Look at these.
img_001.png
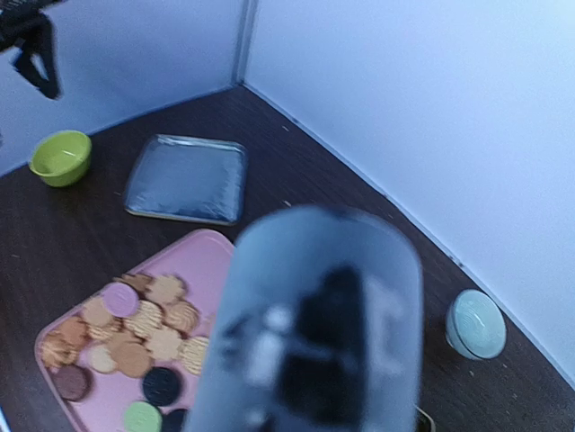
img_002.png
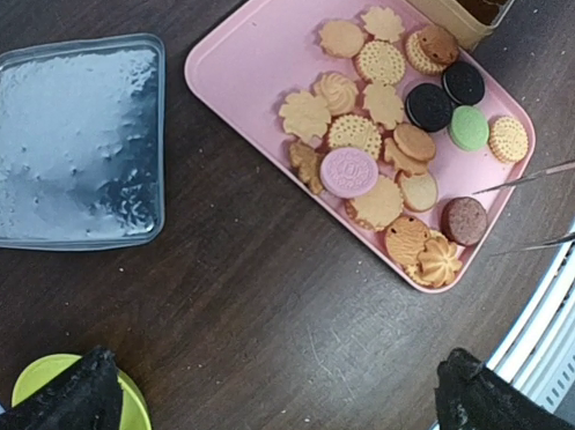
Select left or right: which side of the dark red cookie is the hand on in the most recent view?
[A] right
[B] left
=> B
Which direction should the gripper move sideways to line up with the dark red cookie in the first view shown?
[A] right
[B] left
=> B
